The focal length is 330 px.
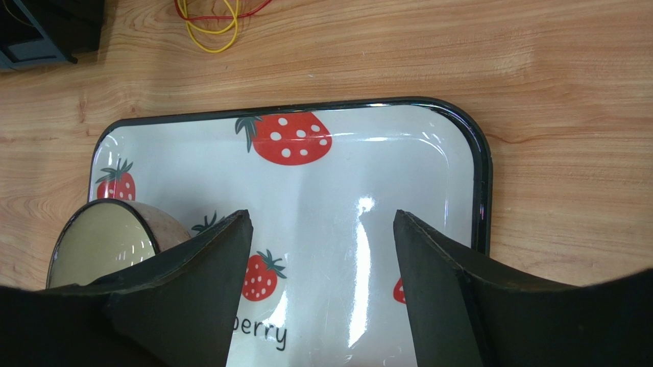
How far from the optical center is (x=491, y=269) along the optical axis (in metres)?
0.080

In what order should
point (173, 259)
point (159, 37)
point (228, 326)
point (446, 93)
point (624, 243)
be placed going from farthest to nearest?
point (159, 37) → point (446, 93) → point (624, 243) → point (228, 326) → point (173, 259)

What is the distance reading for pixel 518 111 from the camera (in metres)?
0.184

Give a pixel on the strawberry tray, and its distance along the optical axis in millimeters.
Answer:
(481, 169), 174 millimeters

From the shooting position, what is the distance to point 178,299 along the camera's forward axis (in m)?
0.076

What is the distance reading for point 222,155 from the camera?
269 millimetres

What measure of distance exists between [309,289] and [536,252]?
13.9cm

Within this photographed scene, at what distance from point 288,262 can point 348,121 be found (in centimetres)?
10.8

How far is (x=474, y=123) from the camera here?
17.7 cm

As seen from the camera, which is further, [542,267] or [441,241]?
[542,267]

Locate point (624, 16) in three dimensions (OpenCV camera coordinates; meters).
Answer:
(0.150, -0.085, 0.167)

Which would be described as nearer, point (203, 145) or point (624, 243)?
point (624, 243)

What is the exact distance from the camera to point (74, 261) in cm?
25.2

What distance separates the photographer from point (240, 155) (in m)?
0.261

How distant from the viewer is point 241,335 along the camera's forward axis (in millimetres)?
247

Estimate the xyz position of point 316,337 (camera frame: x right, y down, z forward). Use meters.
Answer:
(-0.007, 0.104, 0.222)

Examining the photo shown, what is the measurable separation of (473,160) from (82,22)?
16.07 inches

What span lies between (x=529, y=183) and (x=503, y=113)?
0.137 ft
